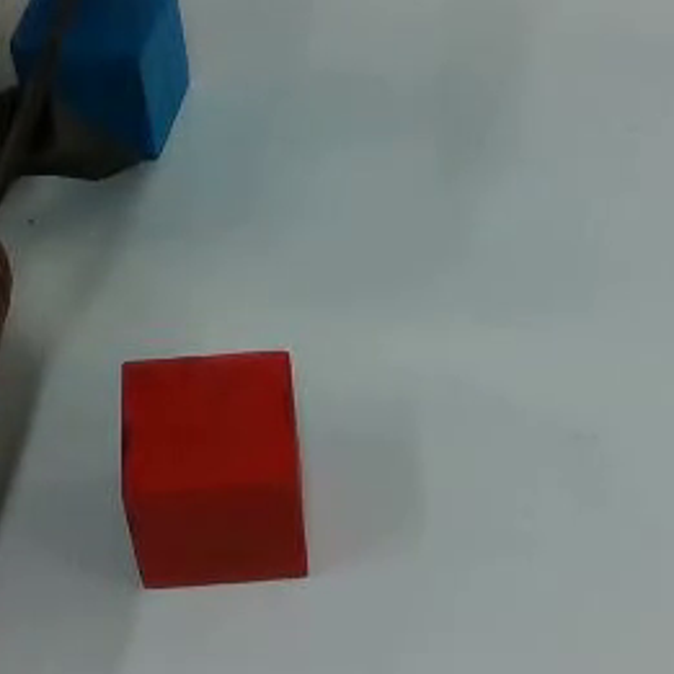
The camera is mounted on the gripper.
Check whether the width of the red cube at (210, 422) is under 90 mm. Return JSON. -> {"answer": true}
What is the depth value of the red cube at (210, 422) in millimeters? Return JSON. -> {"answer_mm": 443}
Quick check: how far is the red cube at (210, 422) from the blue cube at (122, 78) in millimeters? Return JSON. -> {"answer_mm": 173}
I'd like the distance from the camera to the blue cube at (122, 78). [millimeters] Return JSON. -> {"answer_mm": 561}
